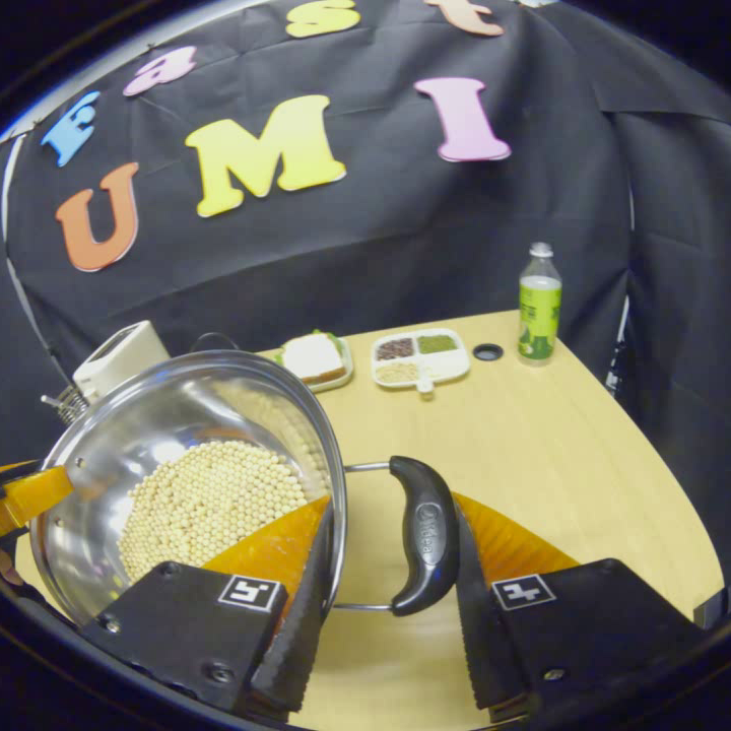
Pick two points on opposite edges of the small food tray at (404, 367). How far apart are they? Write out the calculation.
Real size ≈ 16.7 cm
Opposite edges: (371, 369), (467, 354)
Size in pixels = √((467 − 371)² + (369 − 354)²) = 97 px
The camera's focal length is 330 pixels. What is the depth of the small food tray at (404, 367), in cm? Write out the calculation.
Distance = focal length × real size ÷ size in pixels = 330 × 16.7 ÷ 97 = 56.8 cm
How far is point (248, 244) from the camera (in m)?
0.681
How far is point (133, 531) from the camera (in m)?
0.174
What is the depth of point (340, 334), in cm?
83.9
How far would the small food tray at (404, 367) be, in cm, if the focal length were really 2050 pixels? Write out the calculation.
Distance = focal length × real size ÷ size in pixels = 2050 × 16.7 ÷ 97 = 352.9 cm
